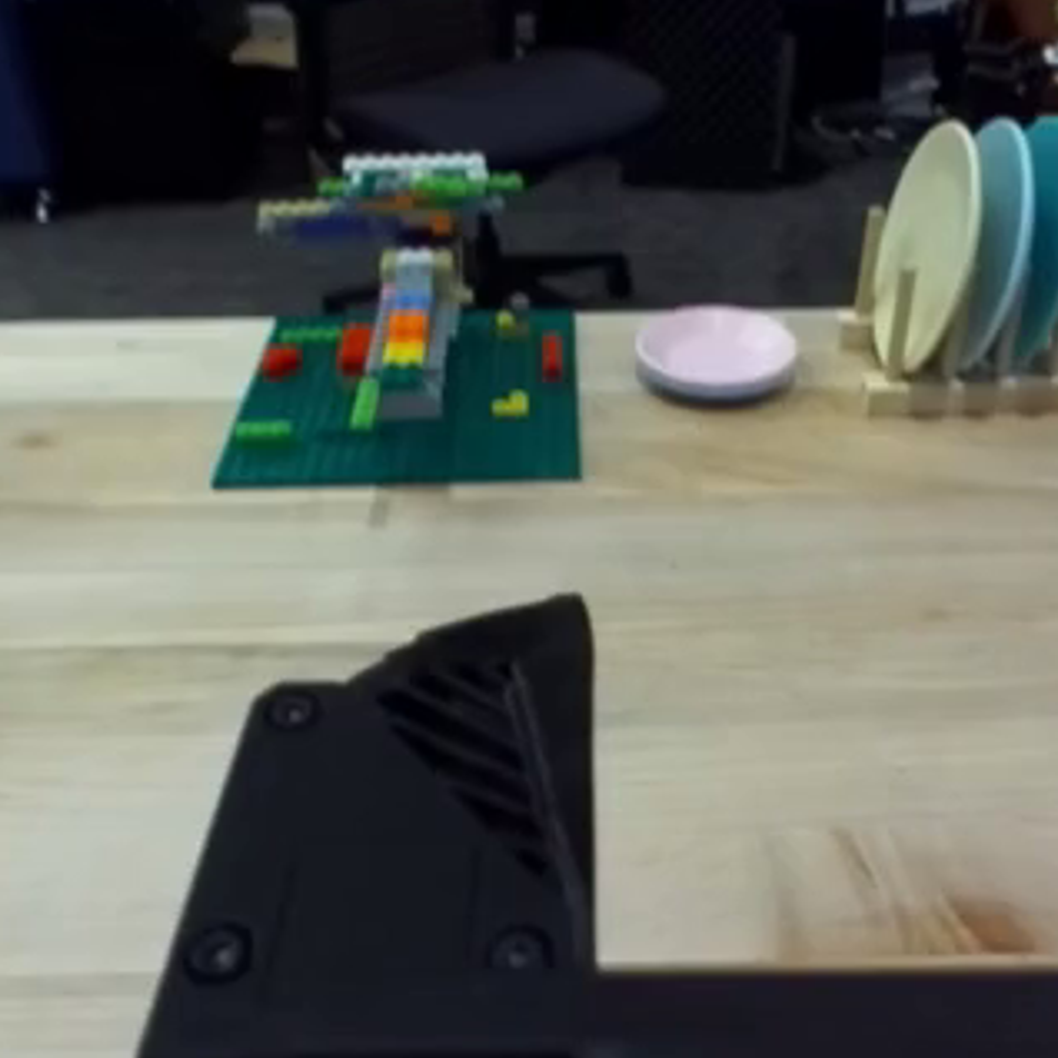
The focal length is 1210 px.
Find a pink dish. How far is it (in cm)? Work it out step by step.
Position in the image: (716, 351)
Edges: (637, 354), (796, 354)
Size in pixels = 796 − 637 = 159 px
Actual size ≈ 7.8 cm
Distance from the camera = focal length × actual size / size in pixels = 1210 × 7.8 / 159 = 59.4 cm
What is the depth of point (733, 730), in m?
0.406
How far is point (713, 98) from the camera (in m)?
3.089
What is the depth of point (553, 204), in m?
3.108
